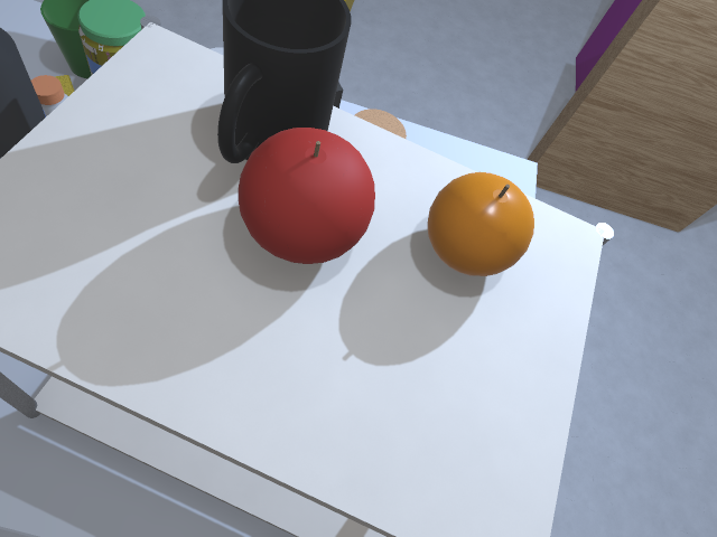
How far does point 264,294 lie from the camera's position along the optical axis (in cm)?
32.7

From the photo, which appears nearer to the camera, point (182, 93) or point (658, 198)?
point (182, 93)

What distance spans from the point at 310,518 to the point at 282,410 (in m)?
0.271

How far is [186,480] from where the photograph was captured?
1.659 feet

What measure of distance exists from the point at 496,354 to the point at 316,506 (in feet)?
0.930

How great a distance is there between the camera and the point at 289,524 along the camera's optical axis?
506mm

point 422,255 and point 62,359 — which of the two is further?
point 422,255

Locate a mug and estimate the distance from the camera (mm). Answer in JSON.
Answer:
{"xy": [278, 71], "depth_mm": 301}

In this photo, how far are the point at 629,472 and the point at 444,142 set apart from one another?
1057mm

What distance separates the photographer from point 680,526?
1.311m

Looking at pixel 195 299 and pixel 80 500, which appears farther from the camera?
pixel 80 500

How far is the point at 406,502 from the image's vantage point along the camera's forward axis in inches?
11.23

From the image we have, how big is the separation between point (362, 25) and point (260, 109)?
6.124 ft

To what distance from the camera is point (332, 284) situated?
340mm

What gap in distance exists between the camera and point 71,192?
33.4cm

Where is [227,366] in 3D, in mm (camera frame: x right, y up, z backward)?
(-74, -56, -301)

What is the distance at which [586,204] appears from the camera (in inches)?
70.26

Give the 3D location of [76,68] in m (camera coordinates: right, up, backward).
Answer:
(-0.384, 0.272, -0.719)
